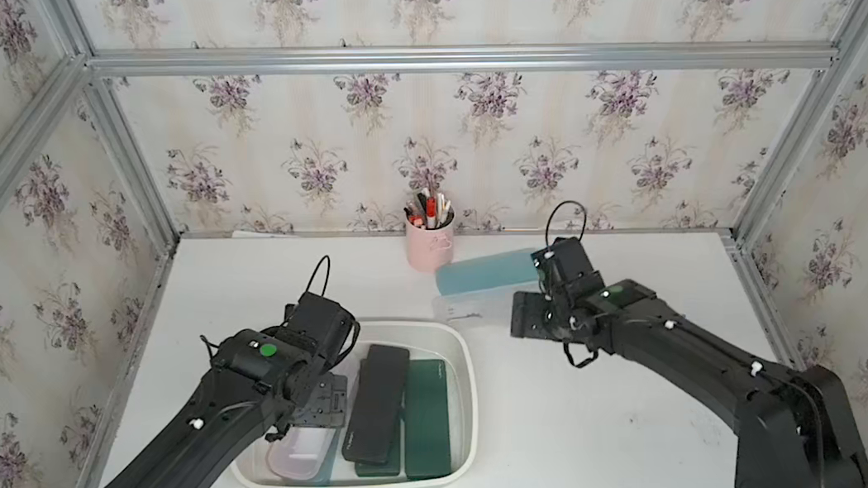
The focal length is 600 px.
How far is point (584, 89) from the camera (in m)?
1.049
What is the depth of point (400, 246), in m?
1.191
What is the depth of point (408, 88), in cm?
103.4
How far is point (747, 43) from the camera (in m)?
0.985
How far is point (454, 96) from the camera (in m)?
1.050
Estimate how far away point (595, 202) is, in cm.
123.2
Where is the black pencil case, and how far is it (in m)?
(375, 407), 0.928 m
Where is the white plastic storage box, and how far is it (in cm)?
(412, 395), 97.4 cm
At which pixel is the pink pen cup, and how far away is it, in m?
(427, 249), 1.116 m
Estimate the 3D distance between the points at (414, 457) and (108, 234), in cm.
66.4
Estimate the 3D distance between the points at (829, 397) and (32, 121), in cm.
98.3
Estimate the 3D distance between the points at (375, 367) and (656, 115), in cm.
67.1
